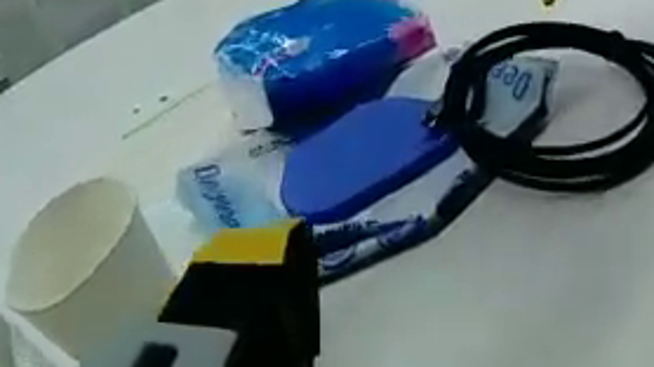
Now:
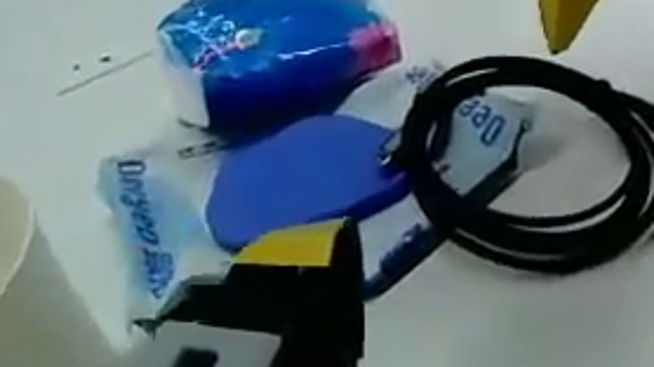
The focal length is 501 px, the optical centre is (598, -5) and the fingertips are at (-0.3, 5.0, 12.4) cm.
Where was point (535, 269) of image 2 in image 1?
[574, 190]
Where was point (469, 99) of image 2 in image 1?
[499, 64]
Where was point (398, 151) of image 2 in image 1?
[442, 114]
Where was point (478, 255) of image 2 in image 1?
[524, 186]
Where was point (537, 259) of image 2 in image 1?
[576, 182]
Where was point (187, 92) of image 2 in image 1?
[249, 101]
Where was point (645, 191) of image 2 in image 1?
out of view
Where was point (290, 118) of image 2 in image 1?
[345, 108]
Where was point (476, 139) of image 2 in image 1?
[508, 95]
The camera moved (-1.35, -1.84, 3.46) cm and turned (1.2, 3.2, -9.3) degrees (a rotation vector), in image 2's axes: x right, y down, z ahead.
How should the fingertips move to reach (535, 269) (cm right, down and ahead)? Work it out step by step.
Match in image 1: (574, 190)
Lens distortion: too large to triangulate
Depth by eye ≈ 16.9 cm
Right of the camera ≈ -2.4 cm
Down from the camera ≈ 10.4 cm
Offset = (right, down, depth) - fingertips = (-2.4, 10.4, 16.9) - (-0.3, 5.0, 12.4) = (-2.1, 5.4, 4.5) cm
Between the fingers? no
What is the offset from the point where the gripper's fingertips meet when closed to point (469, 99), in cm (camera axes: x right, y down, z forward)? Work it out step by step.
Match in image 1: (499, 64)
Lens distortion: too large to triangulate
Depth by eye ≈ 24.3 cm
Right of the camera ≈ -6.5 cm
Down from the camera ≈ 5.3 cm
Offset = (right, down, depth) - fingertips = (-6.5, 5.3, 24.3) - (-0.3, 5.0, 12.4) = (-6.2, 0.3, 11.9) cm
Between the fingers? no
